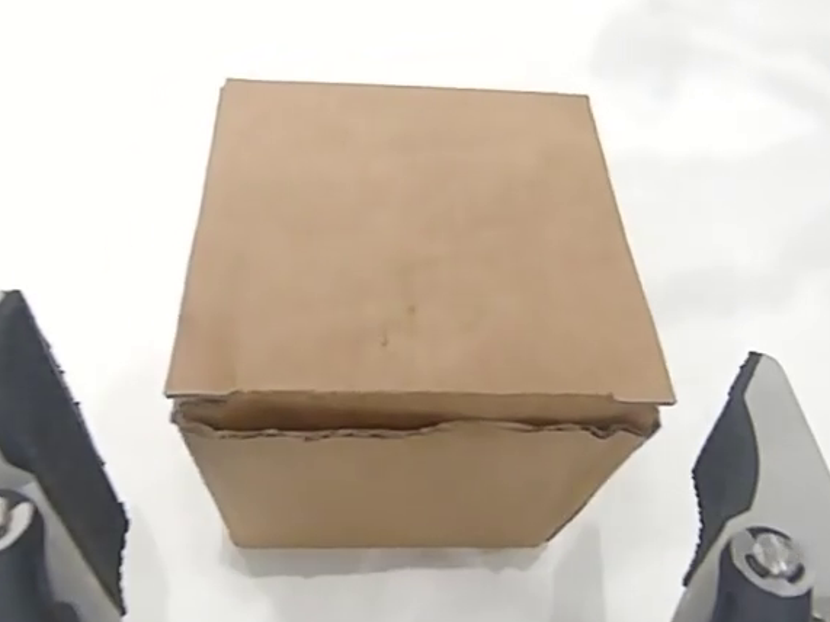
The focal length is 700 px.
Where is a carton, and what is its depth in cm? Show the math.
Position in the image: (419, 346)
Endpoints: (180, 311), (653, 329)
Size in pixels = sqrt((653 - 180)^2 + (329 - 311)^2) = 473 px
Actual size: about 8.1 cm
Depth = focal length * actual size / size in pixels = 700 * 8.1 / 473 = 12.0 cm
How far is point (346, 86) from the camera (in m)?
0.152
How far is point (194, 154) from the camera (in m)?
0.253
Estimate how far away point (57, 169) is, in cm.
24.6
